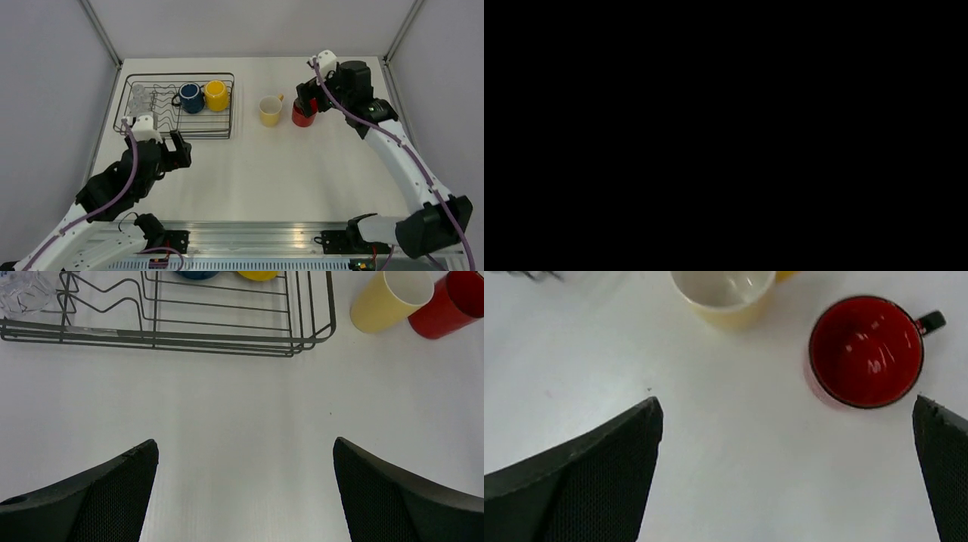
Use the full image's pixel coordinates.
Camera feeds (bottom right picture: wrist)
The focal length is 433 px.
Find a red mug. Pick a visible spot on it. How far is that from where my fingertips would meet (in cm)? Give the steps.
Where the fingertips would meet: pixel (785, 408), depth ≈ 14.9 cm
Red mug: pixel (866, 352), depth ≈ 38.6 cm
Forward = object depth - fingertip depth = 38.6 - 14.9 = 23.7 cm
Right of the fingertips ≈ 6.9 cm
Down from the fingertips ≈ -1.7 cm
Distance = √(forward² + right² + down²) = √(23.7² + 6.9² + (-1.7)²) = 24.7 cm
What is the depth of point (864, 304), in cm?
34.0
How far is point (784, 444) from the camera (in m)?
0.388
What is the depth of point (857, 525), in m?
0.380
